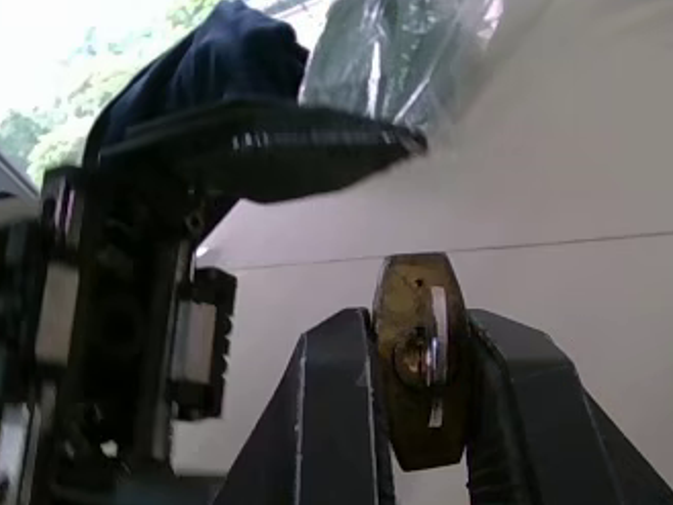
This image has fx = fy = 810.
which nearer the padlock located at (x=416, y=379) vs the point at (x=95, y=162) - the padlock located at (x=416, y=379)
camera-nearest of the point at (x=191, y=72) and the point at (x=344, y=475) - the point at (x=344, y=475)
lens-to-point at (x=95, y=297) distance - 17cm
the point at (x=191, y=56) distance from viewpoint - 94cm
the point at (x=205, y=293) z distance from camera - 18cm
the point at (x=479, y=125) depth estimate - 50cm
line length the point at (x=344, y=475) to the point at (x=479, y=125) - 46cm
